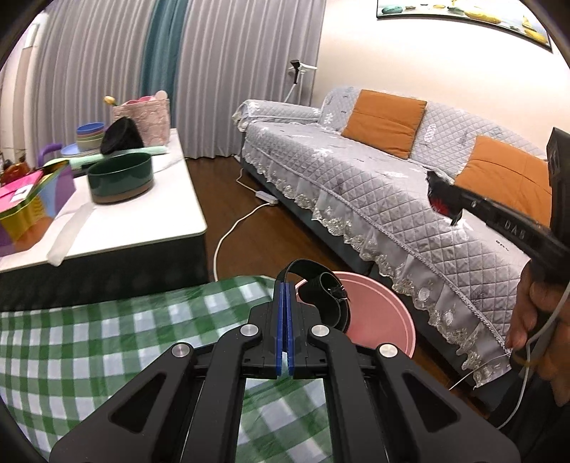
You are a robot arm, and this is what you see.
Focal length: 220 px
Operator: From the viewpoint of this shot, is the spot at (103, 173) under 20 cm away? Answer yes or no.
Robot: No.
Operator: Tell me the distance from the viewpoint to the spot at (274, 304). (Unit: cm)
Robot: It's roughly 9.8 cm from the lens.
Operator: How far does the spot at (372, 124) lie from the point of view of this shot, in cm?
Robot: It's 115.7 cm away.
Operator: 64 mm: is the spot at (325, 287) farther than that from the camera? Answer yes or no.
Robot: Yes.
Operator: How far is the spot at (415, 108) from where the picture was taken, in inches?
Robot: Roughly 37.5 in.
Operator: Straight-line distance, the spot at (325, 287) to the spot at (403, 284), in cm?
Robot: approx 55.4 cm
